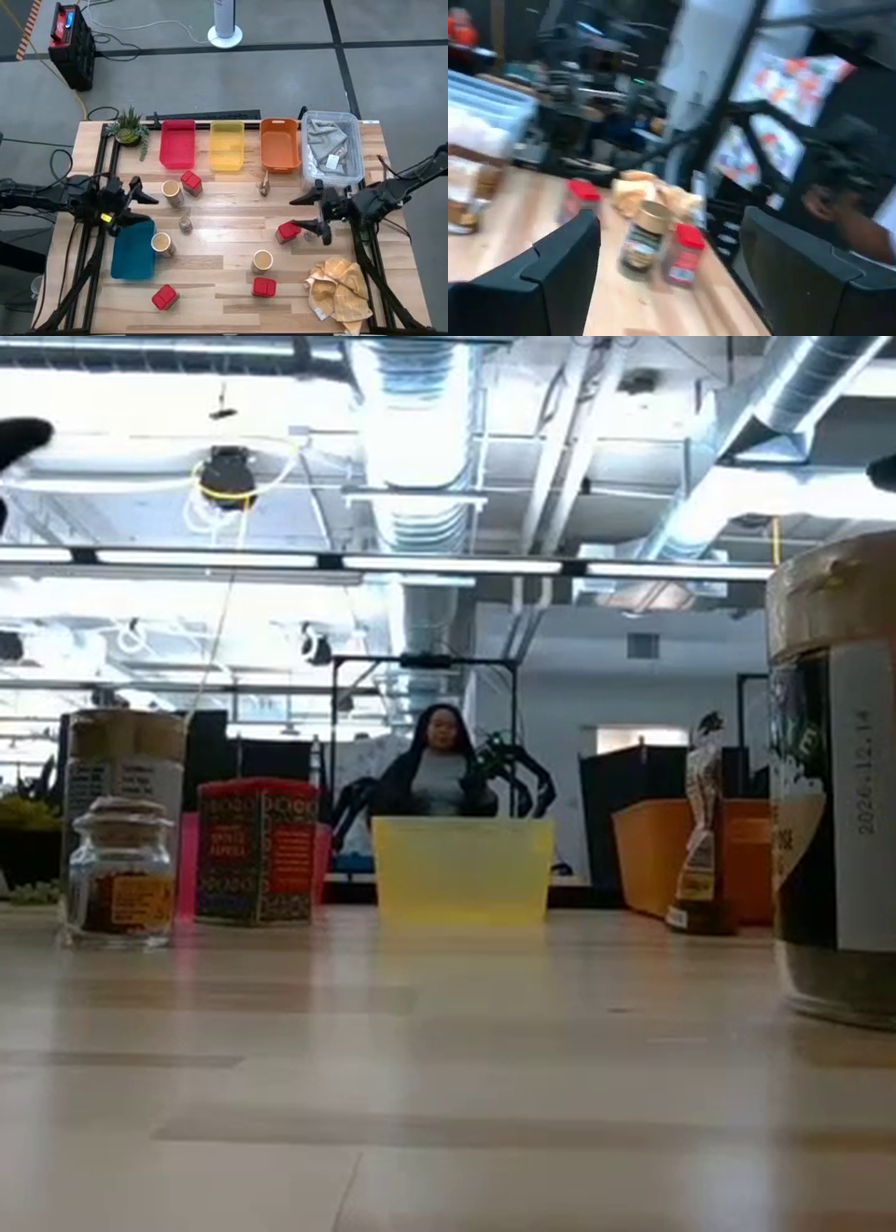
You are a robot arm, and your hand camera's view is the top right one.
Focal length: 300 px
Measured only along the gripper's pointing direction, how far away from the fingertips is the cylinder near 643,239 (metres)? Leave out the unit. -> 0.289
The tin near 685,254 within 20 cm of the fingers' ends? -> nope
